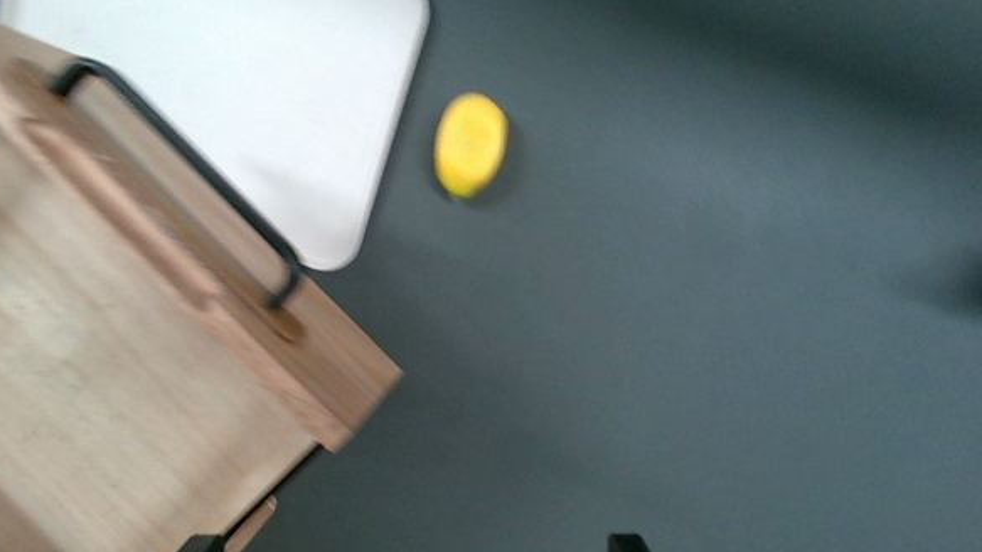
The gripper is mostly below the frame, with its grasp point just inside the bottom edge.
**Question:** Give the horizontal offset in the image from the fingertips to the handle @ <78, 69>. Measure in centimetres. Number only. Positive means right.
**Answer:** -17.2

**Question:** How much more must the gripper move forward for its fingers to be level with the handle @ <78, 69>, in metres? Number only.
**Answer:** 0.177

